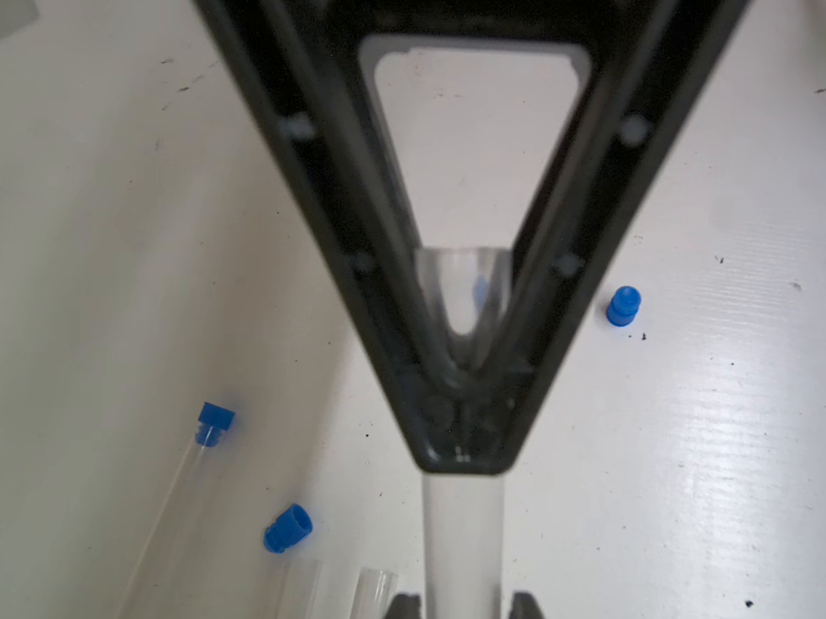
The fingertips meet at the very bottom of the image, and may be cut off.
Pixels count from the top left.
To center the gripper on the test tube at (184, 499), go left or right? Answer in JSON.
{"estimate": "left"}

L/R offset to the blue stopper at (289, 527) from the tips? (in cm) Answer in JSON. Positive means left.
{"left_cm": 8.5}

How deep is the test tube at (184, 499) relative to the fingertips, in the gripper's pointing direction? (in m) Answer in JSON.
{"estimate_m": 0.126}

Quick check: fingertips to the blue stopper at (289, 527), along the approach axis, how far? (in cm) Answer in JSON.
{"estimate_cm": 10.3}

